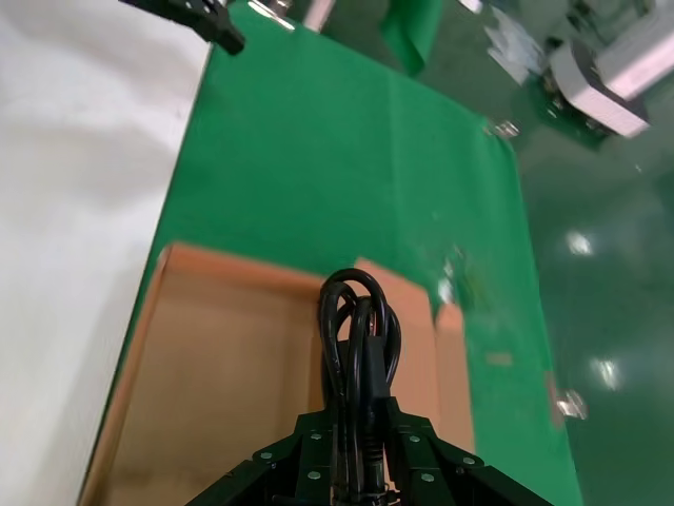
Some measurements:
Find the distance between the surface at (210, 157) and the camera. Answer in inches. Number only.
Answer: 19.7
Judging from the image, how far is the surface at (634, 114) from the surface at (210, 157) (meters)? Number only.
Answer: 2.930
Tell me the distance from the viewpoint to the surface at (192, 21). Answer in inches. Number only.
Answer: 15.0
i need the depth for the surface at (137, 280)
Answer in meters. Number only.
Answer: 0.402
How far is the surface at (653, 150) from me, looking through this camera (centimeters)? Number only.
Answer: 316.7
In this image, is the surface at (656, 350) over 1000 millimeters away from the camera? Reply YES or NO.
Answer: YES
